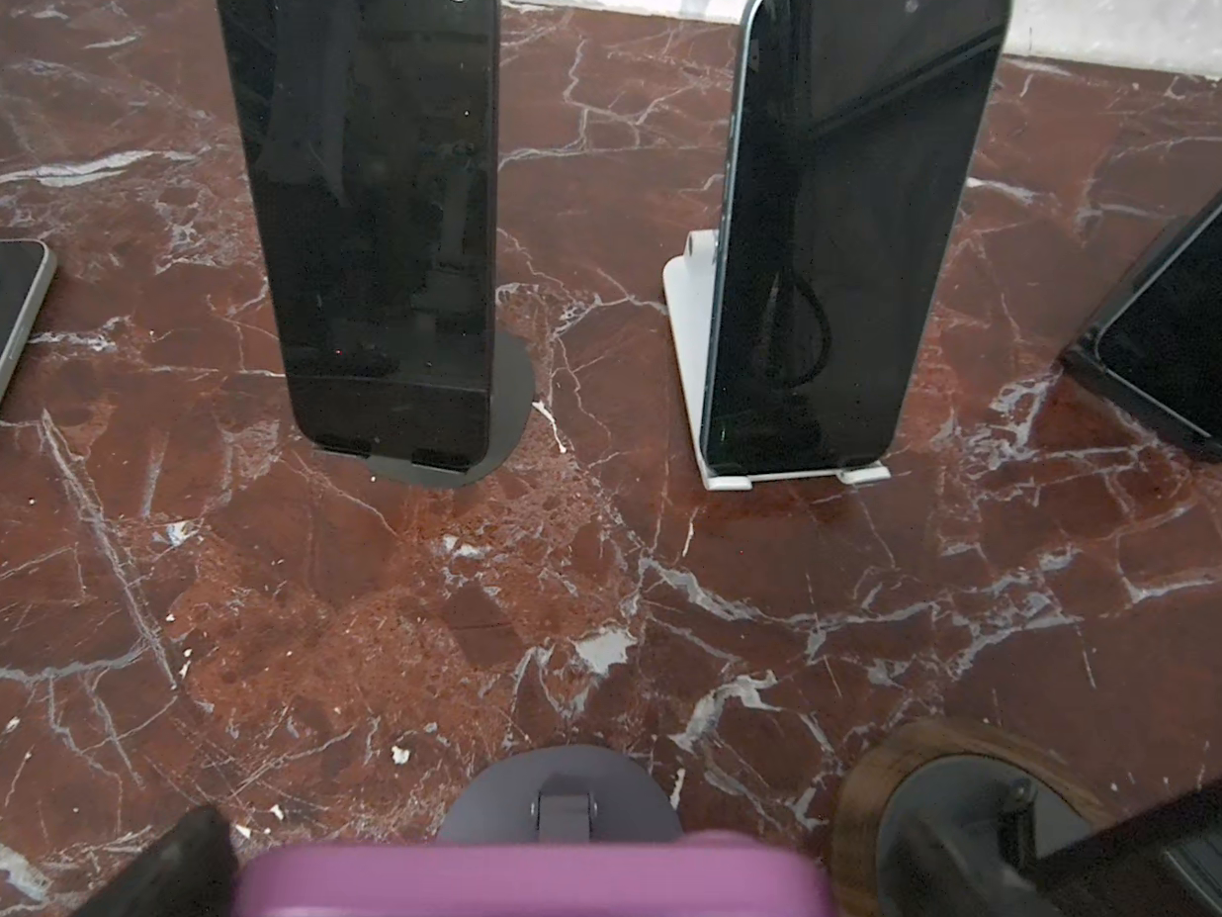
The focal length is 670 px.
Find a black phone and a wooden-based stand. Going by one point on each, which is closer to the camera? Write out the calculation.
Black phone: at (368, 188), depth ~ 18.7 cm
Wooden-based stand: at (855, 784), depth ~ 21.7 cm
Depths: 18.7 < 21.7
Closer: black phone
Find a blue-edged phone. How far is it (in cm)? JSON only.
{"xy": [850, 208], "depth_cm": 20.0}
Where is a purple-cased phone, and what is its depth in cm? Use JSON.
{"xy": [531, 890], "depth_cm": 7.2}
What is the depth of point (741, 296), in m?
0.213
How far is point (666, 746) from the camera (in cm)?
22.8
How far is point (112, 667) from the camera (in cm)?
24.4
